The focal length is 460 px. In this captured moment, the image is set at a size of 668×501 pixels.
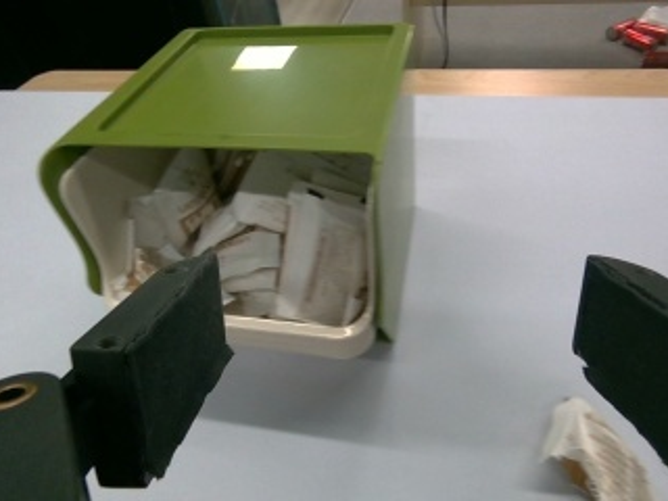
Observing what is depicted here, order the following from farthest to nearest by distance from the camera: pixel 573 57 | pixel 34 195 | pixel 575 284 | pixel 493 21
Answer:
pixel 493 21 → pixel 573 57 → pixel 34 195 → pixel 575 284

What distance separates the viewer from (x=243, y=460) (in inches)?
8.81

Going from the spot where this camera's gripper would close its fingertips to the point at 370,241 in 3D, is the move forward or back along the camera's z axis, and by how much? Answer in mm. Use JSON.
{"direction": "forward", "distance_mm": 61}

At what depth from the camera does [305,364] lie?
255mm

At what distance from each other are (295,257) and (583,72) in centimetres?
41.8

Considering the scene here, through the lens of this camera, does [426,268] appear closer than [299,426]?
No

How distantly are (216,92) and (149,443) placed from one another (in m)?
0.184

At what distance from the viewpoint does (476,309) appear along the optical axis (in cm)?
26.2

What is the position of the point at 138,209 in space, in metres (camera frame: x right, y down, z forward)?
(-0.098, -0.021, 0.235)

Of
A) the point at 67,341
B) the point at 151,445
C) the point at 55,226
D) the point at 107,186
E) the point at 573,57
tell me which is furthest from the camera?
the point at 573,57

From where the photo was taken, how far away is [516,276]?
274 millimetres

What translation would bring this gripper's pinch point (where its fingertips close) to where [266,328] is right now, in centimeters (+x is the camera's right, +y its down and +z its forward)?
(-4.5, 2.7, 8.4)

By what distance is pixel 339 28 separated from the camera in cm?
24.7

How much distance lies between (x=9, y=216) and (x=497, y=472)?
412 millimetres

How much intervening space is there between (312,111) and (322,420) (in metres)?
0.150

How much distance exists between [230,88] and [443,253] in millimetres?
164

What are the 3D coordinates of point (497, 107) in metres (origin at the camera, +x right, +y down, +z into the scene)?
(0.150, -0.131, 0.404)

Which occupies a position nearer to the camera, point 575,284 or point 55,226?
point 575,284

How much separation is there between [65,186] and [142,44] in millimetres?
1319

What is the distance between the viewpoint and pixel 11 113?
20.59 inches

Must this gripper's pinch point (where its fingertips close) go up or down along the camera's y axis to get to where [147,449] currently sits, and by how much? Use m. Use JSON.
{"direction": "down", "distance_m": 0.023}

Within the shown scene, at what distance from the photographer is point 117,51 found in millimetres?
1309

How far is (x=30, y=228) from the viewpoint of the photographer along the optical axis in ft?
1.231

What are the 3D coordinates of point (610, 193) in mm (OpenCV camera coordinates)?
(198, -41, 312)

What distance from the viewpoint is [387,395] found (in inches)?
9.24

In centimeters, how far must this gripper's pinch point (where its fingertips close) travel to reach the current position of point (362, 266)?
9.6

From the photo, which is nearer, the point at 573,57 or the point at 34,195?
the point at 34,195
